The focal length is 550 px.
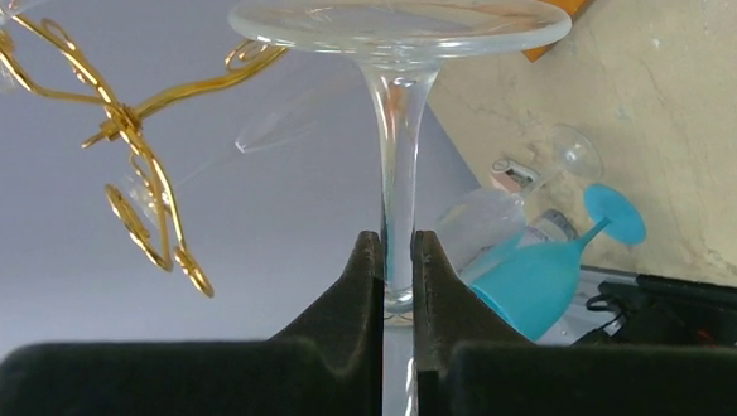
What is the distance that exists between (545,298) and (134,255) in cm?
50.0

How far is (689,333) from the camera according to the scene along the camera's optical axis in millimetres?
520

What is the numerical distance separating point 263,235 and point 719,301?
529 mm

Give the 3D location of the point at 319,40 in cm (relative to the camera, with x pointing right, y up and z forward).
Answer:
(-0.9, 3.3, 10.7)

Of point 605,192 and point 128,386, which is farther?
point 605,192

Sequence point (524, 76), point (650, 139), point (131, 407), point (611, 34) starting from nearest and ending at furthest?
1. point (131, 407)
2. point (611, 34)
3. point (650, 139)
4. point (524, 76)

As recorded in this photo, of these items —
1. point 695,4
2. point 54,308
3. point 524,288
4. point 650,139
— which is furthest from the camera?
point 54,308

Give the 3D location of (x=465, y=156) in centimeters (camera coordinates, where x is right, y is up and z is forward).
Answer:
(13.6, 7.2, 75.8)

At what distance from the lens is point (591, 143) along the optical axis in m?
0.498

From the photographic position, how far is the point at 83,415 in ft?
0.110

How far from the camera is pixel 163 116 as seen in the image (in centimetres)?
70.8

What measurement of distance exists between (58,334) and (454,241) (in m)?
0.508

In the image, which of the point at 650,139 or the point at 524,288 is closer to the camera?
the point at 650,139

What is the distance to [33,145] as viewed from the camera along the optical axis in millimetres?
677

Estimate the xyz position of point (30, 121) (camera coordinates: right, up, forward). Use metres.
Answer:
(-0.402, 0.104, 0.676)

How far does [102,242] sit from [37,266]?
0.075 meters

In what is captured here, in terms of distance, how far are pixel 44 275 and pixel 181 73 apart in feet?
0.963

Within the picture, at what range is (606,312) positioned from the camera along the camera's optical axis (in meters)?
0.664

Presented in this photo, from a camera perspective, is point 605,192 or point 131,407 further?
point 605,192

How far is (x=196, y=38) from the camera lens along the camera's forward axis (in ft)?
2.360

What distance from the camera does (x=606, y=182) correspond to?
0.515 meters

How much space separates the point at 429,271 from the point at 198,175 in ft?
2.146

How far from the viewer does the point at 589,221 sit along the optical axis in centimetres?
58.3
